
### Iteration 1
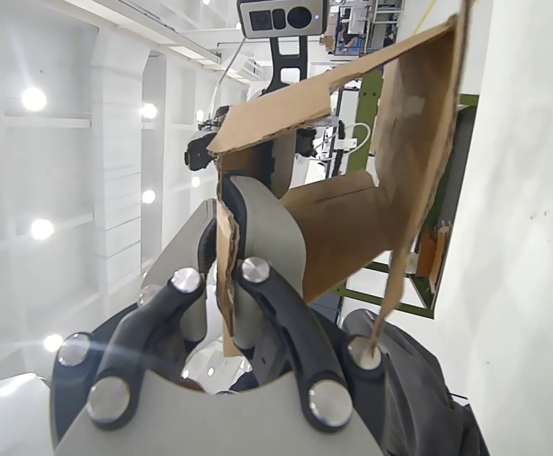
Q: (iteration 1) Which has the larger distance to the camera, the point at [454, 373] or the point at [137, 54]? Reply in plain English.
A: Of the point at [454, 373] and the point at [137, 54], the more distant from the viewpoint is the point at [137, 54].

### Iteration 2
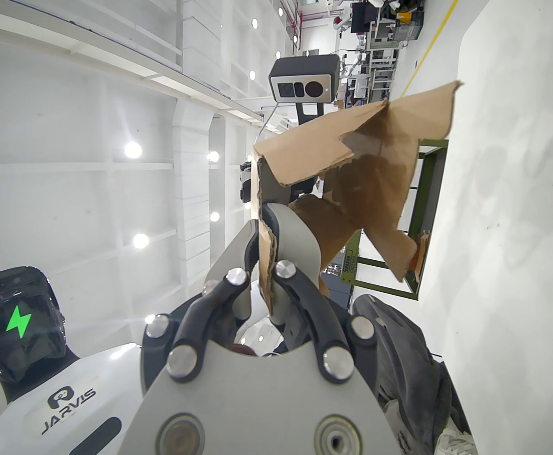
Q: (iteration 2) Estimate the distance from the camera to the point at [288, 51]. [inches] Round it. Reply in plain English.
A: The distance from the camera to the point at [288, 51] is 212 inches.
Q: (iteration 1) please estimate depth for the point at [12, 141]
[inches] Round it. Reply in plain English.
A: The z-distance from the camera to the point at [12, 141] is 110 inches.
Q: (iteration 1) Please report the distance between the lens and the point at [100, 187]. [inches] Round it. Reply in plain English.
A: The depth at the point at [100, 187] is 142 inches.
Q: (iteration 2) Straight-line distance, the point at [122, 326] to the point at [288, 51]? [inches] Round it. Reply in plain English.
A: A string stretched from the point at [122, 326] to the point at [288, 51] would measure 300 inches.
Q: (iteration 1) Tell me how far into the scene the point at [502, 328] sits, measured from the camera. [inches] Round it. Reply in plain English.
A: The camera sees the point at [502, 328] at a depth of 14 inches.
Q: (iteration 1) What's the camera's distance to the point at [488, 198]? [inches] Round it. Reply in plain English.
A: The distance from the camera to the point at [488, 198] comes out to 16 inches.
